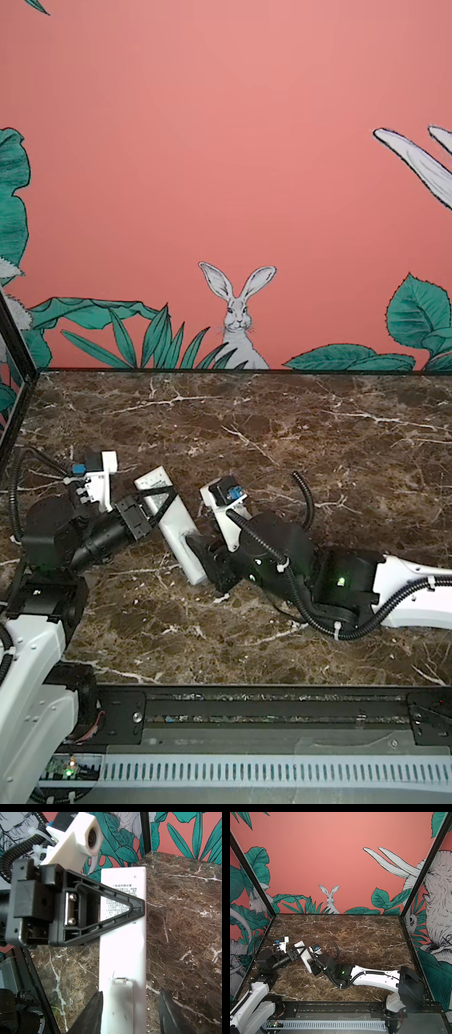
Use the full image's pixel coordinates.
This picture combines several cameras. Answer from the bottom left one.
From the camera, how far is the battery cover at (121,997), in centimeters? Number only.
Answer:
11.6
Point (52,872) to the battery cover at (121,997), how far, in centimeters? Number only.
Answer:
12.0
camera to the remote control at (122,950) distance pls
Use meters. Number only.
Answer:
0.123
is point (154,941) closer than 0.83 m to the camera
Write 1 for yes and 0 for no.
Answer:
1
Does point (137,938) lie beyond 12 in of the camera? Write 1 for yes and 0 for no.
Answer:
0
